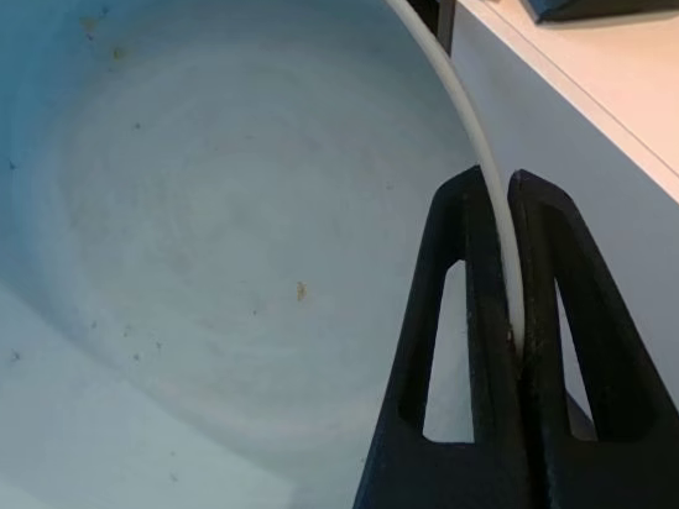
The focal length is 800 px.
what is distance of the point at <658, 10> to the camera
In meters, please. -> 0.636 meters
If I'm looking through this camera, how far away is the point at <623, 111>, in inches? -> 22.1 inches
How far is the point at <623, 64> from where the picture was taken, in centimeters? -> 59.4 centimeters
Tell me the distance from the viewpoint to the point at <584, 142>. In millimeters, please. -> 571 millimeters
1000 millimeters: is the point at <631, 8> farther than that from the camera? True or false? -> false
